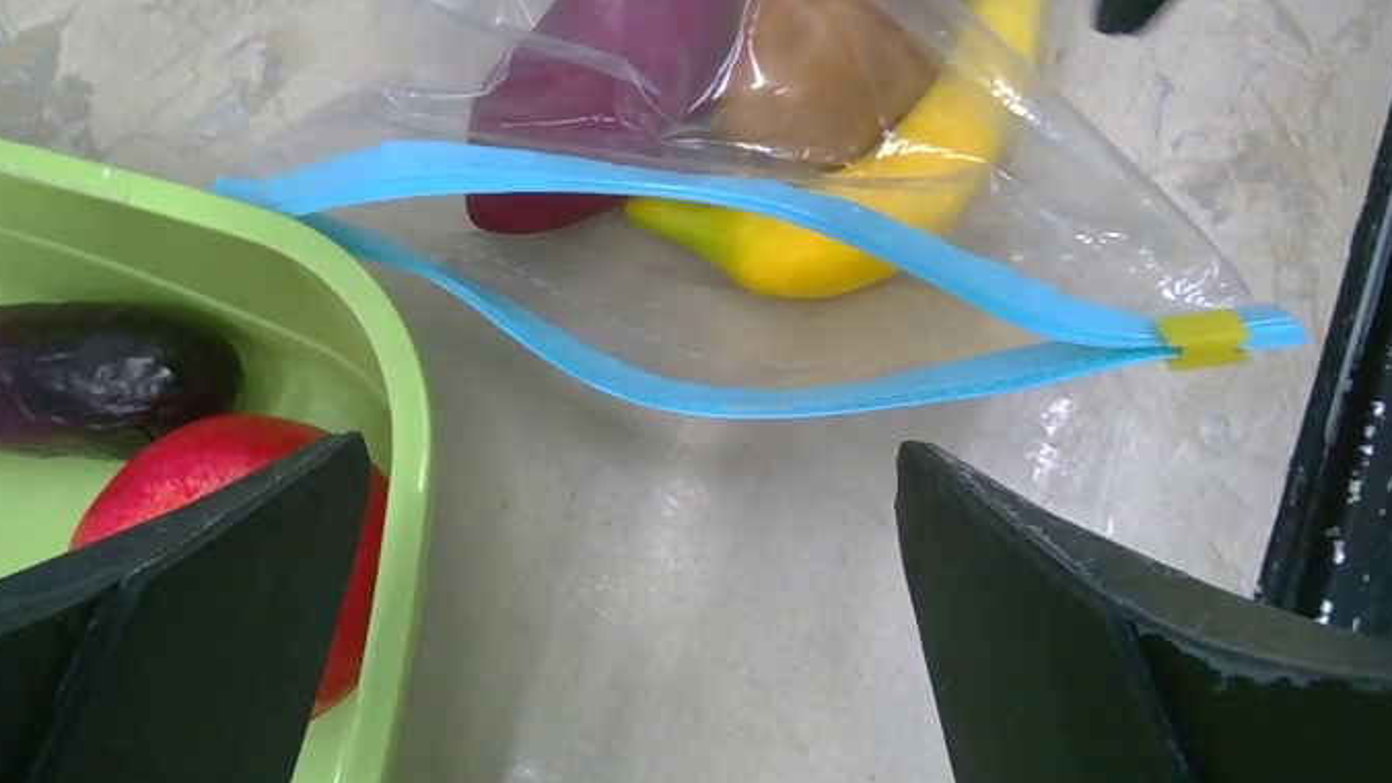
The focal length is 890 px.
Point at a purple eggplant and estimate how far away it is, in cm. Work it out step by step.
Location: (75, 378)
Opposite edges: (12, 449), (17, 305)
Span in pixels = √((17 - 12)² + (449 - 305)²) = 144 px
Physical span ≈ 3.9 cm
Depth = focal length · physical span / span in pixels = 890 · 3.9 / 144 = 24.1 cm
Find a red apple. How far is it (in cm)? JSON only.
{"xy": [215, 450], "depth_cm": 19.8}
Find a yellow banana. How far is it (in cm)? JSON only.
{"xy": [942, 147], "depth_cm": 26.7}
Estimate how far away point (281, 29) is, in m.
0.31
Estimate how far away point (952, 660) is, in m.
0.12
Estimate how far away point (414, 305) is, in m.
0.28
